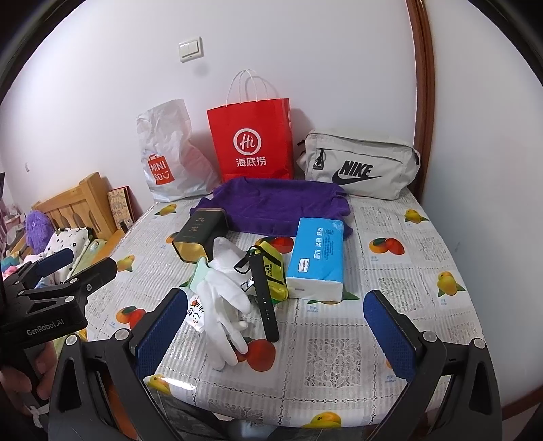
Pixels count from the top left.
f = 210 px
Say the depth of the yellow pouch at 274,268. Looking through the camera, the yellow pouch at 274,268 is about 366 millimeters away.
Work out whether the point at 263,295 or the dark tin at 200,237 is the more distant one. Depth comparison of the point at 263,295 and the dark tin at 200,237: the farther is the dark tin.
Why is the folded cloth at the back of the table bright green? It's purple, not green.
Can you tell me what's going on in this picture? Black gripper fingers reach toward a table with a fruit-patterned cover, where bags, boxes, folded fabric and other small items are laid out against a pale wall.
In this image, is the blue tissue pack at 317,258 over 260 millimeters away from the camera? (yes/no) Yes.
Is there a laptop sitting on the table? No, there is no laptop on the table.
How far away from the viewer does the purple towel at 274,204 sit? The distance between the camera and the purple towel at 274,204 comes out to 571 millimeters.
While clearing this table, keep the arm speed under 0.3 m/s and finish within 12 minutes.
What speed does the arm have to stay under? 0.3 m/s
